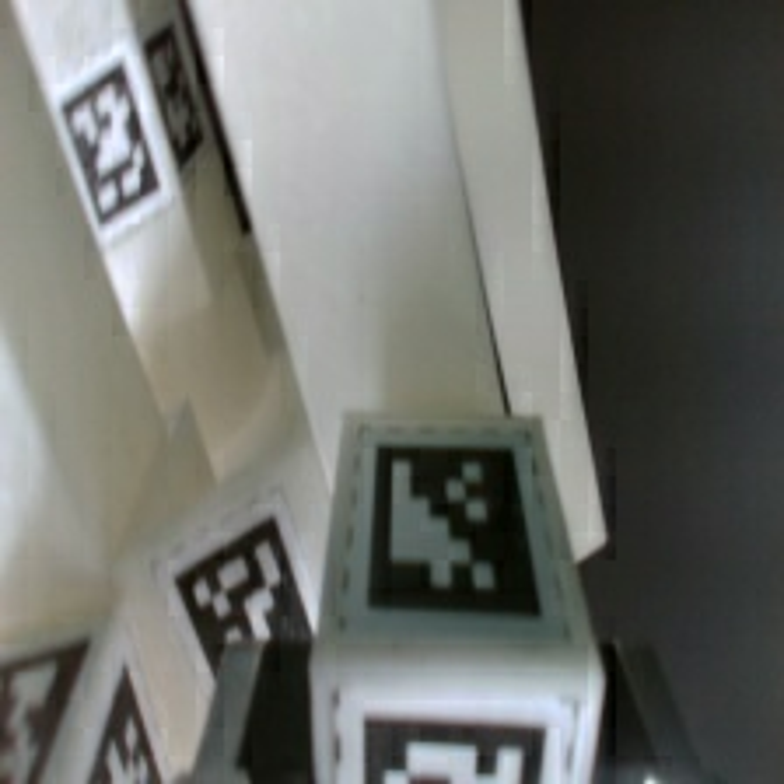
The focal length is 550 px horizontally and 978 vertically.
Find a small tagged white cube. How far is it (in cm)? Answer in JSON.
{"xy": [456, 642], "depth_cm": 6.1}
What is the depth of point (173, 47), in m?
0.164
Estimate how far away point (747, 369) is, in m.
0.199
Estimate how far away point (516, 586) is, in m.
0.066
